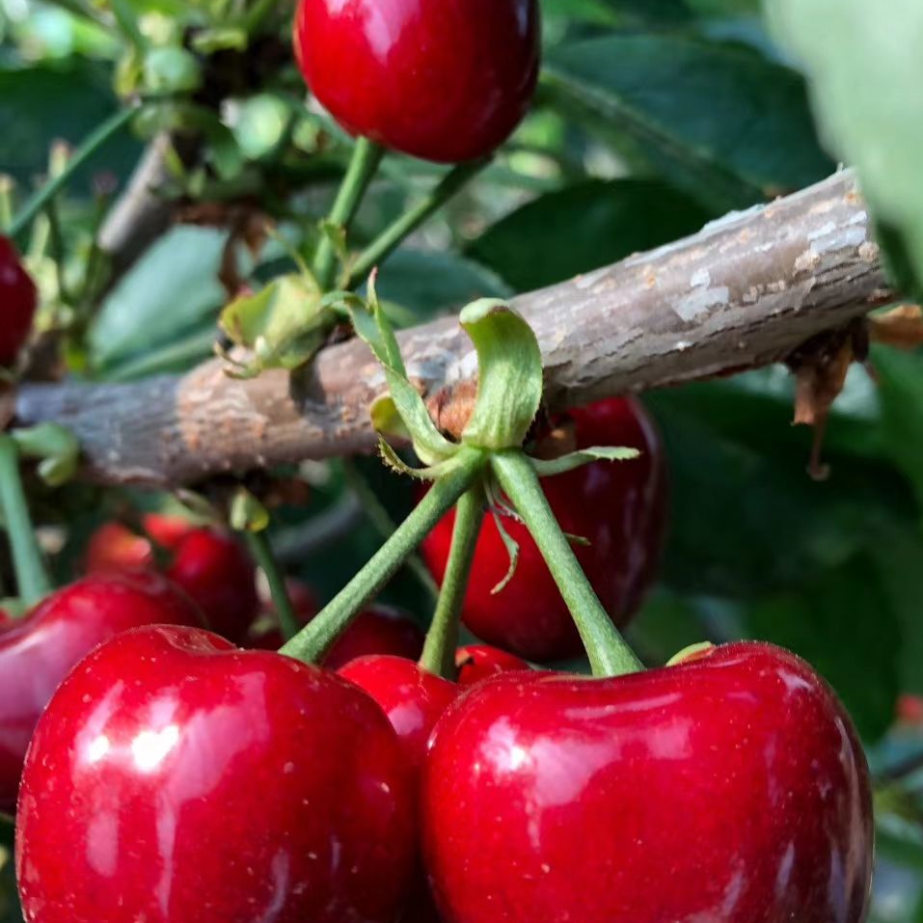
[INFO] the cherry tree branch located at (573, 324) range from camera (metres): 0.13
